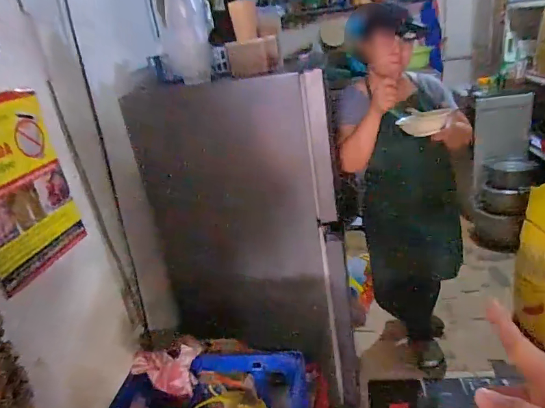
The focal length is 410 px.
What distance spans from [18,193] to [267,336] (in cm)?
95.6

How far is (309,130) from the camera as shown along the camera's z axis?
1128 millimetres

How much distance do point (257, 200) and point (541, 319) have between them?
128.8 centimetres

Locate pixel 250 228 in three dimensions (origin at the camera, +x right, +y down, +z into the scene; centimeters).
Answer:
(-7.4, 8.8, 145.0)

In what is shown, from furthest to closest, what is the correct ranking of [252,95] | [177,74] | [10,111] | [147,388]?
1. [252,95]
2. [177,74]
3. [147,388]
4. [10,111]

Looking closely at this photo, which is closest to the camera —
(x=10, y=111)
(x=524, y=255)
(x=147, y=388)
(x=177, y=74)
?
(x=10, y=111)

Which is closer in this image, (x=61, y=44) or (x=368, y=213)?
(x=61, y=44)

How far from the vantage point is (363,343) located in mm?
1983

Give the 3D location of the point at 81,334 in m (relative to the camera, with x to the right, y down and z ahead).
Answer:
(-0.376, 0.258, 0.818)

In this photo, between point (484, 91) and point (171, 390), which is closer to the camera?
point (171, 390)

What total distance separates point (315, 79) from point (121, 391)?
879 millimetres

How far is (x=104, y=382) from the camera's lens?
2.812 feet

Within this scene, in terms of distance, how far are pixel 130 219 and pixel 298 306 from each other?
2.090 ft

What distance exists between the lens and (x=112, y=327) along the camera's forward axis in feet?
2.961

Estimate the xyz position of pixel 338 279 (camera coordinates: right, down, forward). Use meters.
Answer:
(0.216, 0.247, 1.308)

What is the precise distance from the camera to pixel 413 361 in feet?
5.231

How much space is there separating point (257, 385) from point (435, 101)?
1.033 metres

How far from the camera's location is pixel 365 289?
2.069 m

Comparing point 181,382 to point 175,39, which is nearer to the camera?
point 181,382

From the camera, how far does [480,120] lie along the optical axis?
8.274 ft

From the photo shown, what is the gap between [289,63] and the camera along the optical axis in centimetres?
139.9

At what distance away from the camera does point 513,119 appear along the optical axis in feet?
7.789

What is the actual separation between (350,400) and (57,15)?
1.428 m
